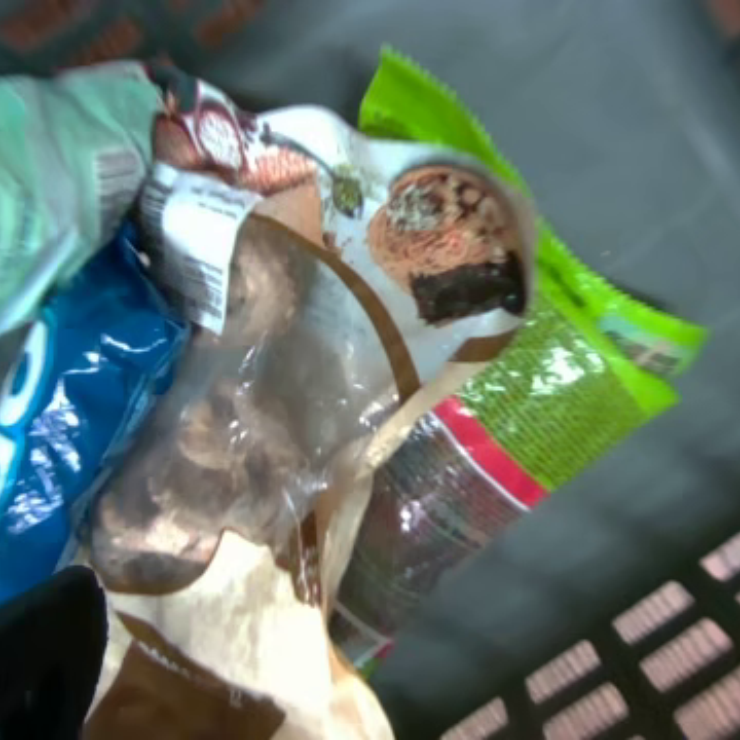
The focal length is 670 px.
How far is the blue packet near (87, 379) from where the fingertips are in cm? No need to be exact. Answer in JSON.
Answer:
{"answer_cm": 13}
